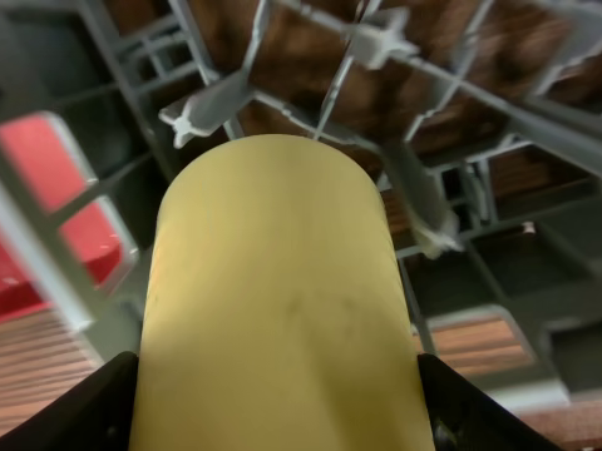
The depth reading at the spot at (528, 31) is 0.17 m.
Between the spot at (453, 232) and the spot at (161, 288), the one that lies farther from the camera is the spot at (453, 232).
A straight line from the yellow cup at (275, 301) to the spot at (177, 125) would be 0.05 m long.
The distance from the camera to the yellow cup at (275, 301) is 0.08 m.
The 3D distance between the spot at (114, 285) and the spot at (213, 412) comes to 0.09 m.
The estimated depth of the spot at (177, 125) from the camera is 0.10 m.
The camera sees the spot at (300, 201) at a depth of 0.09 m.
